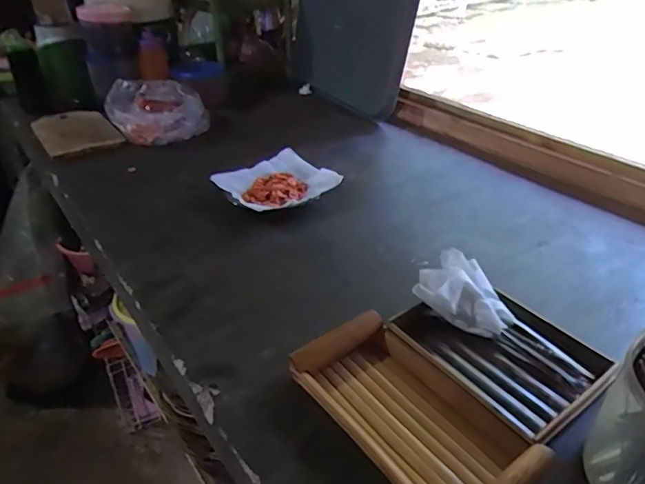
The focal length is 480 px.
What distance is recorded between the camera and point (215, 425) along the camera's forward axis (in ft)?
1.617

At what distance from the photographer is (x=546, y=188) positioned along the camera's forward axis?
99.8 cm

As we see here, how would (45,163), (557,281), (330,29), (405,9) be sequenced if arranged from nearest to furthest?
(557,281) < (45,163) < (405,9) < (330,29)

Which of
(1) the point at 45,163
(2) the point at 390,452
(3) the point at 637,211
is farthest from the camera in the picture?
(1) the point at 45,163

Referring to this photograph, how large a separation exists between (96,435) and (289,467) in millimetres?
1360

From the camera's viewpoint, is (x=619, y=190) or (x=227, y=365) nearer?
(x=227, y=365)

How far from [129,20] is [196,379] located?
3.642 ft

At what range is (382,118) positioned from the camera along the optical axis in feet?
3.900

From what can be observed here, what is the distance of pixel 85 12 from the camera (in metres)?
1.133

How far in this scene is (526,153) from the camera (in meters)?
1.042

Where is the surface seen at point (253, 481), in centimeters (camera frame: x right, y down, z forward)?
(-6.5, 22.4, 45.3)

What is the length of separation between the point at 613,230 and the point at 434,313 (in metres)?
0.437

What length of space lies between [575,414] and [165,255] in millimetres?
552

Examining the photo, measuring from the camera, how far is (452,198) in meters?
0.916

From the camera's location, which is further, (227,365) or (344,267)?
(344,267)

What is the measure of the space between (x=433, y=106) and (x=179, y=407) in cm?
86.8

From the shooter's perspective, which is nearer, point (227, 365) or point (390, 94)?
point (227, 365)

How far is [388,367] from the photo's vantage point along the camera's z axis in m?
0.552

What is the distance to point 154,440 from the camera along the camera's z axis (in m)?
1.609

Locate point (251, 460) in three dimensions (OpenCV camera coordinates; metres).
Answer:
(-0.068, 0.211, 0.469)

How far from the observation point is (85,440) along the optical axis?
1.541 meters

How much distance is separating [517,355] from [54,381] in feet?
5.419

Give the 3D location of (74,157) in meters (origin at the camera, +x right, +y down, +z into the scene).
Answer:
(-0.559, -0.190, 1.090)
